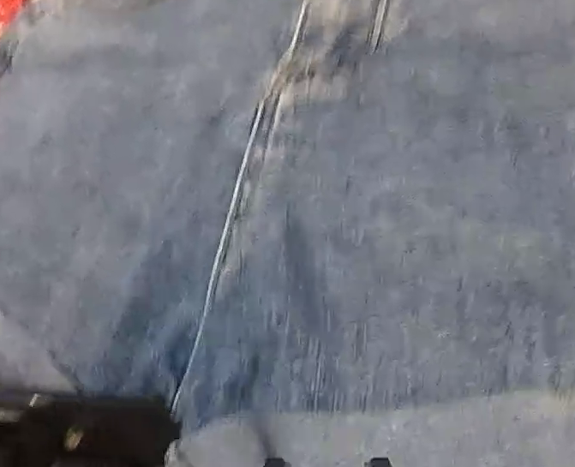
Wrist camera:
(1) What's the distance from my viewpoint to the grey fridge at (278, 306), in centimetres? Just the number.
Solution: Can't see any grey fridge
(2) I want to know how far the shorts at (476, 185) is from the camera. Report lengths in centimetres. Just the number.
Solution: 21.7
